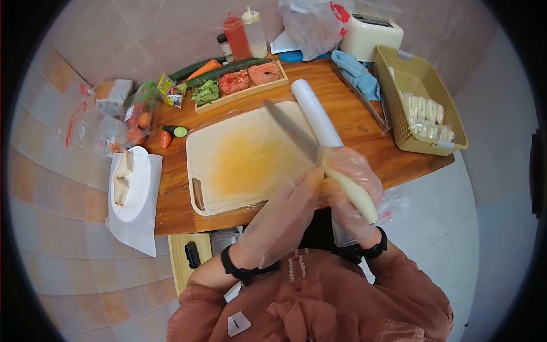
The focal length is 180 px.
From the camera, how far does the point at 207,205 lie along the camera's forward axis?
391mm

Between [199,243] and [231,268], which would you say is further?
[199,243]

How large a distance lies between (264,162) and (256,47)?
40.9 cm

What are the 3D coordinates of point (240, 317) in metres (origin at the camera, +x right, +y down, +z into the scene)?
(-0.050, 0.203, 0.184)

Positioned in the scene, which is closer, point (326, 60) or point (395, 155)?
point (395, 155)

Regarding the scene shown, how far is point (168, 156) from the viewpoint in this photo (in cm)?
45.3

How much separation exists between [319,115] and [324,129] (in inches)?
1.55

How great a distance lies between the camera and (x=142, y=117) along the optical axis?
0.45 metres

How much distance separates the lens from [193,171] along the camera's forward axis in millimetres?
420

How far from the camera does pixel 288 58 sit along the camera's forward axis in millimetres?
491

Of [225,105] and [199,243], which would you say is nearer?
[225,105]

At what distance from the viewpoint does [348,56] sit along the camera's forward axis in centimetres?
41.2

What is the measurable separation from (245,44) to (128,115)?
18.34 inches

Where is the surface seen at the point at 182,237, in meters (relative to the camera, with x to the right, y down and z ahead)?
(-0.415, 0.284, 0.669)

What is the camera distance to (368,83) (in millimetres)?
402

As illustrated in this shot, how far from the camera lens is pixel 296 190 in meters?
0.22

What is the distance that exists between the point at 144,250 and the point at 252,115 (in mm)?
497

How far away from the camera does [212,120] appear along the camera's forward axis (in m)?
0.47

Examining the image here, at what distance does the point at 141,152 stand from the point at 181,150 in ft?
0.55

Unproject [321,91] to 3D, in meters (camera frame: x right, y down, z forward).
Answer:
(0.131, -0.238, 0.452)

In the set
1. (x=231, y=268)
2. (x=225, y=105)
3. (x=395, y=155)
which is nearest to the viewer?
(x=231, y=268)

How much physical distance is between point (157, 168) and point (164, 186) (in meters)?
0.06

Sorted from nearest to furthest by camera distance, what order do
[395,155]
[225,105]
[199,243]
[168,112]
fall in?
[395,155], [225,105], [168,112], [199,243]
